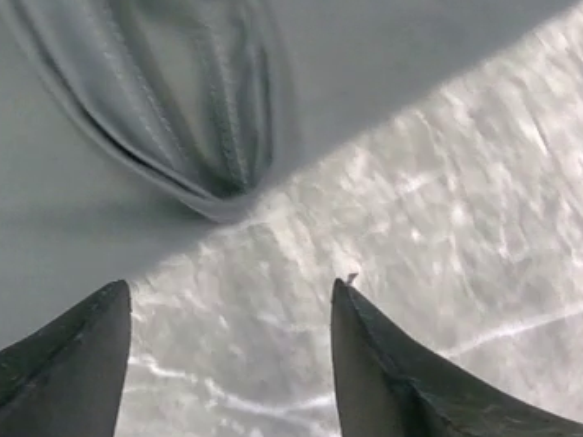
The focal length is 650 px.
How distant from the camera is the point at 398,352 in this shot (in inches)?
4.04

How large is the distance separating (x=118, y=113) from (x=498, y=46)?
14.0 centimetres

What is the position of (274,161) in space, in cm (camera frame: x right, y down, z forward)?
(-0.6, -2.0, 22.7)

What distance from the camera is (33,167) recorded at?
20.2cm

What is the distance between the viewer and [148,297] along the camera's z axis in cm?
22.4

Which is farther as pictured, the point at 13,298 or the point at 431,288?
the point at 431,288

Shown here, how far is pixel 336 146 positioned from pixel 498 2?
0.260 ft

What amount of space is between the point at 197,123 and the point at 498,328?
152 millimetres

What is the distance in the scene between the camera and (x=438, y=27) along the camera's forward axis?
0.233 meters

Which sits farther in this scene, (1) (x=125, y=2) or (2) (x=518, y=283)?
(2) (x=518, y=283)

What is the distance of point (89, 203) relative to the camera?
210mm

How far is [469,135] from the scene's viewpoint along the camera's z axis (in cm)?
24.7

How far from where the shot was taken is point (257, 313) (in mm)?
238

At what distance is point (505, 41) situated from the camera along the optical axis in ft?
0.795

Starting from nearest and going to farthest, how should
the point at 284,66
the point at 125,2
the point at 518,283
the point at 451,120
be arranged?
1. the point at 125,2
2. the point at 284,66
3. the point at 451,120
4. the point at 518,283

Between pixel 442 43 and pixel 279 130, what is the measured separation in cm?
6.8

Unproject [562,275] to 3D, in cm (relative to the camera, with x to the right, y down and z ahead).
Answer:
(11.3, 2.4, 27.6)

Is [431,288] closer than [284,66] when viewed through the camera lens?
No

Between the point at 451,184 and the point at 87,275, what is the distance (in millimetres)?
138

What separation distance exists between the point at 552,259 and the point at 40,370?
0.761 ft

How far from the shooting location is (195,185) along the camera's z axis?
8.31 inches

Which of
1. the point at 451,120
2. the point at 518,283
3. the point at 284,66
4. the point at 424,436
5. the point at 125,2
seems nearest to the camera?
the point at 424,436

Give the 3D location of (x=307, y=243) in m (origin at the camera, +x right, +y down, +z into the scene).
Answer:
(0.005, 0.009, 0.238)
